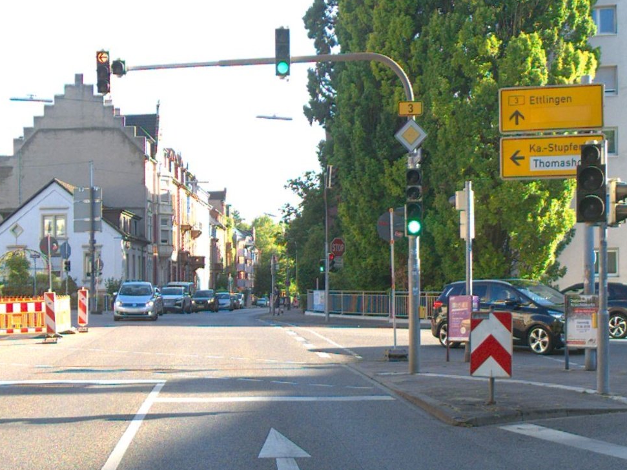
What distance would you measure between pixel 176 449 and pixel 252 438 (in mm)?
1009

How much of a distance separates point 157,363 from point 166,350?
3.95 m

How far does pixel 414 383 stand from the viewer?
1626 cm

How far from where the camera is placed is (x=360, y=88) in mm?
47776

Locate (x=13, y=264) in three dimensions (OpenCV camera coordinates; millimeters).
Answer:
(-21254, 1972, 73545)

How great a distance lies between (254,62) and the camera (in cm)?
1965

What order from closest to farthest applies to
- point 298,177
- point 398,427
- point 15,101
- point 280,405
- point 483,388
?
point 398,427, point 280,405, point 483,388, point 15,101, point 298,177

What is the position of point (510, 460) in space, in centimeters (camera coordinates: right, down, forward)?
(177, 193, 933)

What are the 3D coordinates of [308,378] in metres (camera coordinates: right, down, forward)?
(-0.09, 2.33, 17.66)

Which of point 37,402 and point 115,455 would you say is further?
point 37,402

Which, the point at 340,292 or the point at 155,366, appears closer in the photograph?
the point at 155,366

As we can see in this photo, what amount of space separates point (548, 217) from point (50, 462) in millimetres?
35219

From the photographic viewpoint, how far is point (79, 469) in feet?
28.6

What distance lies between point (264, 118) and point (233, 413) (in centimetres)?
3253

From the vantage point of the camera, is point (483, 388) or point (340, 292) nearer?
point (483, 388)

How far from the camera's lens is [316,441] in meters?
10.4

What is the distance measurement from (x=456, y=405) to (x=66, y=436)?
4732 millimetres

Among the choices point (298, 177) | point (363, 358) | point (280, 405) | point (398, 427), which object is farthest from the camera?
point (298, 177)

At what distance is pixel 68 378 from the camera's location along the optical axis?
17700 millimetres

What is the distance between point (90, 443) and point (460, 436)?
3.80 meters

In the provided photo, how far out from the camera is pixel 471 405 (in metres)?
12.7

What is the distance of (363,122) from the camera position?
46.8 metres

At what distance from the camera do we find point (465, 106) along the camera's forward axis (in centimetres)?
4240
